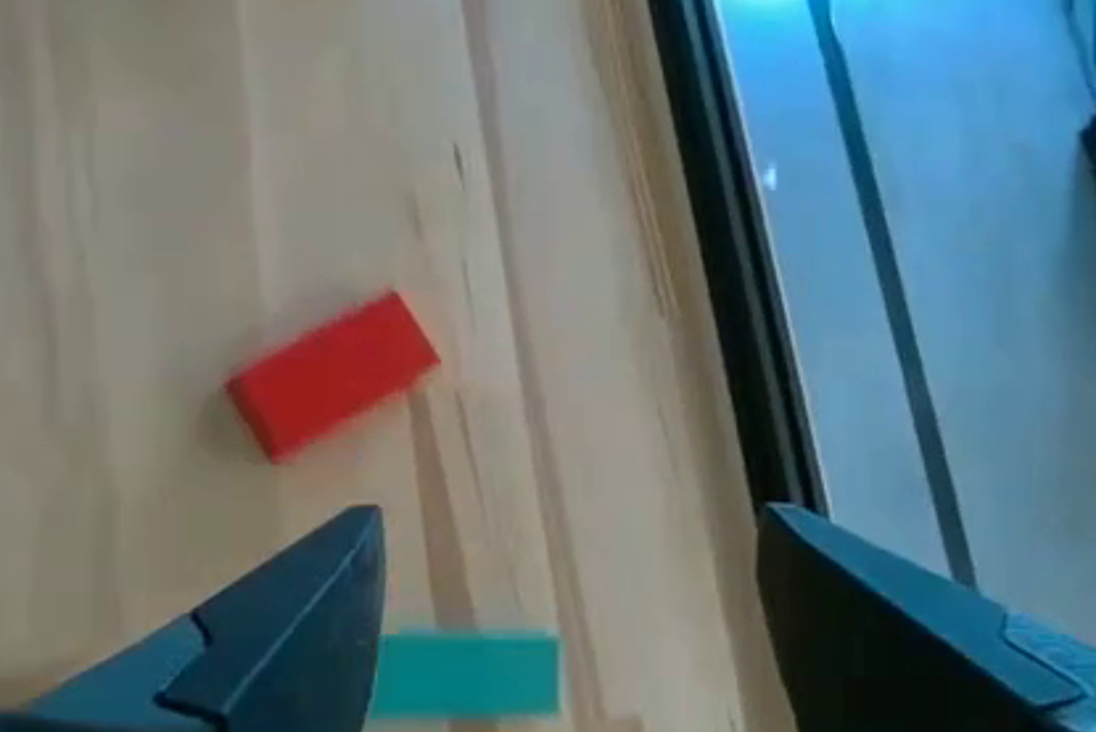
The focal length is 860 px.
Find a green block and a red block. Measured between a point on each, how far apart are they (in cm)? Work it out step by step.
Green block: pixel (468, 677), depth: about 26.1 cm
Red block: pixel (363, 355), depth: about 26.9 cm
Gap across the image: about 10.4 cm
Depth gap = 26.9 - 26.1 = 0.8 cm
Distance = sqrt(gap across the image^2 + depth gap^2) = sqrt(10.4^2 + 0.8^2) = 10.4 cm
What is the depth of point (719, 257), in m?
0.362
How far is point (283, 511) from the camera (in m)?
0.261
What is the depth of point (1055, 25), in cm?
254.8
